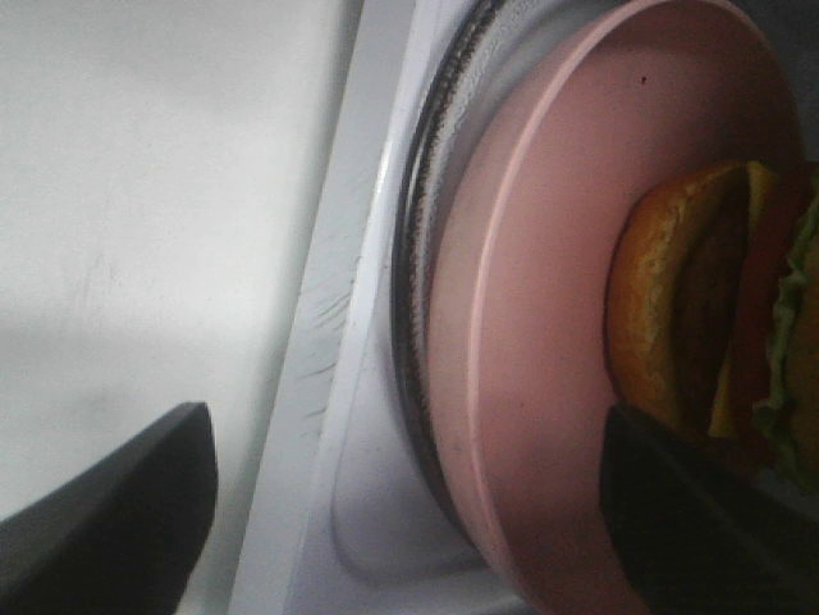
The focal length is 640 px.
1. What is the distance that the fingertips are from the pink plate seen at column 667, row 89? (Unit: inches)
7.0
